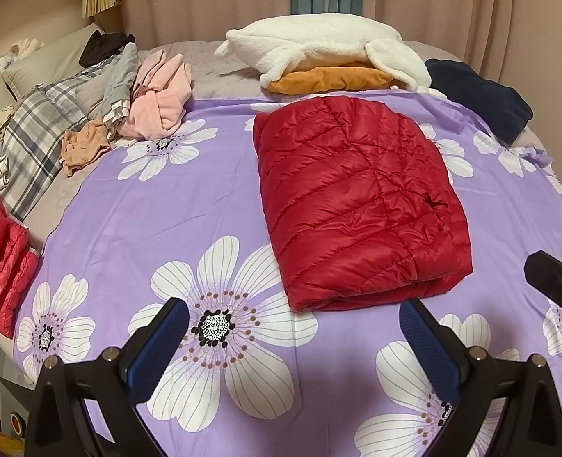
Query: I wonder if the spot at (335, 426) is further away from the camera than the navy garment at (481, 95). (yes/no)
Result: No.
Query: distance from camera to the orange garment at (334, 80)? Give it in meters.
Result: 0.506 m.
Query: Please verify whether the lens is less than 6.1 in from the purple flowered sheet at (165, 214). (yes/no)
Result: No.
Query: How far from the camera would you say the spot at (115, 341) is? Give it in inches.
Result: 9.9 in.
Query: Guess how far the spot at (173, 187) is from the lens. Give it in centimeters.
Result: 43.0 cm.
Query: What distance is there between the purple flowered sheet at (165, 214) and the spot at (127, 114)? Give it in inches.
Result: 13.9 in.
